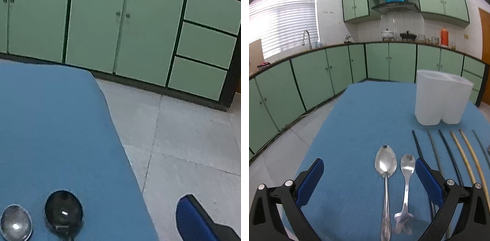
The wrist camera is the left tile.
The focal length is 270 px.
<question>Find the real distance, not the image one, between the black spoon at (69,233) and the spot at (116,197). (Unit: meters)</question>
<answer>0.07 m</answer>
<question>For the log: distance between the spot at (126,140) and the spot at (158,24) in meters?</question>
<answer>0.80 m</answer>
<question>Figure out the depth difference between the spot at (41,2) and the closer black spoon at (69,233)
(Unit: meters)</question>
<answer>1.47 m</answer>
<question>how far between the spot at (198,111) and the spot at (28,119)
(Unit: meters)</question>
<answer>1.53 m</answer>
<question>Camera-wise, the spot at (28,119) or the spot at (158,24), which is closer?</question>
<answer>The spot at (28,119)</answer>
